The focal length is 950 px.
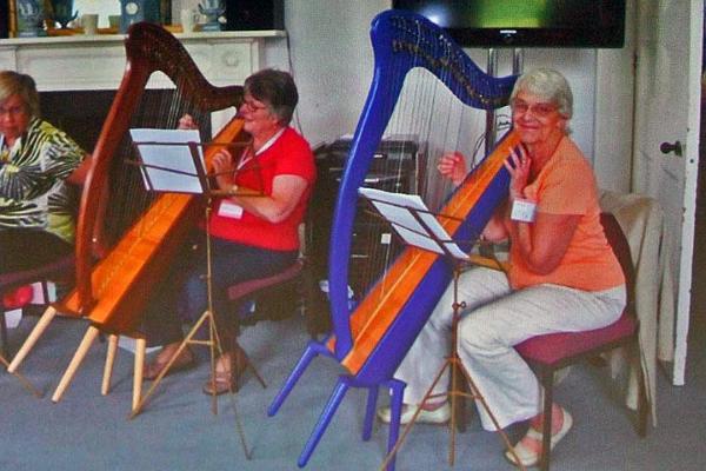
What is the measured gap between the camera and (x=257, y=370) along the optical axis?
123 inches

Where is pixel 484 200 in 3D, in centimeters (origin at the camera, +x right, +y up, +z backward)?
(34, 9, -248)

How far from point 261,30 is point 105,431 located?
1770 mm

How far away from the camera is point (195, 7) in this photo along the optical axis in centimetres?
390

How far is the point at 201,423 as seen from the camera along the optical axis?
2.70m

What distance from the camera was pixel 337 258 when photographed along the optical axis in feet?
6.61

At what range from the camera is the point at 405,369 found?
2.55 metres

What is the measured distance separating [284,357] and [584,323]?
122cm

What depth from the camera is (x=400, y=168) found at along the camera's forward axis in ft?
10.9

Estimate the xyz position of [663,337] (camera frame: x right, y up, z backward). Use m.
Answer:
(0.91, -0.30, -2.78)

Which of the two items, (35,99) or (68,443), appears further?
(35,99)

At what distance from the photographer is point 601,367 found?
305 centimetres

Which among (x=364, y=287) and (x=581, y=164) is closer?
(x=581, y=164)

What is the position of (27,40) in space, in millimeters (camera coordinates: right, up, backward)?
(-1316, 787, -3842)

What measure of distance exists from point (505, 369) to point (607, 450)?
0.42 metres

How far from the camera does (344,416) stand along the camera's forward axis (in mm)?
2730

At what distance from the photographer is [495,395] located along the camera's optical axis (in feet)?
7.73

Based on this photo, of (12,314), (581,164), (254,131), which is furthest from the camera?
(12,314)

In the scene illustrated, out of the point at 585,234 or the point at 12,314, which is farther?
the point at 12,314

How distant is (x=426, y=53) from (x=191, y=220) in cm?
106

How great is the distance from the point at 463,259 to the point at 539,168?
44 centimetres

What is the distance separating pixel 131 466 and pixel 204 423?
31 cm

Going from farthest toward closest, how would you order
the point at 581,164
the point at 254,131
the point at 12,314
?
the point at 12,314 → the point at 254,131 → the point at 581,164
